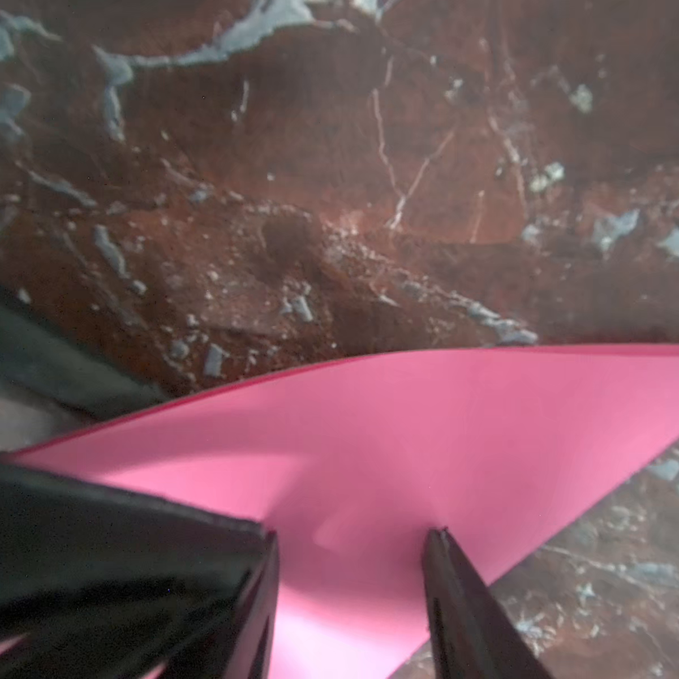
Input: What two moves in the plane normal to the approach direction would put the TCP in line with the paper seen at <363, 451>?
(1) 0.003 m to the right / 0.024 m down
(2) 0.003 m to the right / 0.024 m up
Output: 2
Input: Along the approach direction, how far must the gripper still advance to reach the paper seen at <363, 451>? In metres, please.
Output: 0.007 m
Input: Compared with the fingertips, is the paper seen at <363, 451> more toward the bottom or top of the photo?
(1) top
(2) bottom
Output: 1
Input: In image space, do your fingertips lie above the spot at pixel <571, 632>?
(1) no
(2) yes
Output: 2
